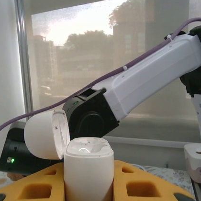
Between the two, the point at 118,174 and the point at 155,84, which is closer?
the point at 118,174

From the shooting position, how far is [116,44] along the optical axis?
2.671 feet

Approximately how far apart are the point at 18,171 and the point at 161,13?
2.464ft

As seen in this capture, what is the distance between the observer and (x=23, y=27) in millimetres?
858

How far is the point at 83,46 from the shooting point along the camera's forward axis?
85.4 cm

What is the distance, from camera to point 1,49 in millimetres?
795

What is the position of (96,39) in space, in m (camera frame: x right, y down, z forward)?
(-0.017, -0.268, 0.831)

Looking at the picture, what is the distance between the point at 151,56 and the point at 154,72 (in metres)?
0.03

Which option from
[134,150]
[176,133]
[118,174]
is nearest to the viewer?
[118,174]

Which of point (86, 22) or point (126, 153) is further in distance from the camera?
point (126, 153)

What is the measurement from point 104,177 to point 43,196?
0.03 m

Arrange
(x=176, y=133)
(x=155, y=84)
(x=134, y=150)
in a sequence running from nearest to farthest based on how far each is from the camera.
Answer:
(x=155, y=84) → (x=176, y=133) → (x=134, y=150)

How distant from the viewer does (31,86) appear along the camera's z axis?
923mm

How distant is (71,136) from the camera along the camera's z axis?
24.5 cm

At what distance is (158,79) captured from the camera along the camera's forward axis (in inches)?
11.53

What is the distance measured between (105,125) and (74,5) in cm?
73.9

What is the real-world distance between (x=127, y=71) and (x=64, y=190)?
0.24 m

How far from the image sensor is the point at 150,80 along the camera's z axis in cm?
28.8

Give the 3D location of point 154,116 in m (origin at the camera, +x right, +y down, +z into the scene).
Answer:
(0.229, 0.067, 0.827)

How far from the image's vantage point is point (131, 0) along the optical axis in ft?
2.52

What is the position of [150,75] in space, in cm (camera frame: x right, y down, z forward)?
(7.4, -3.7, 28.7)

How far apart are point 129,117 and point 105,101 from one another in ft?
2.01

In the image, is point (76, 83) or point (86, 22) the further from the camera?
point (76, 83)
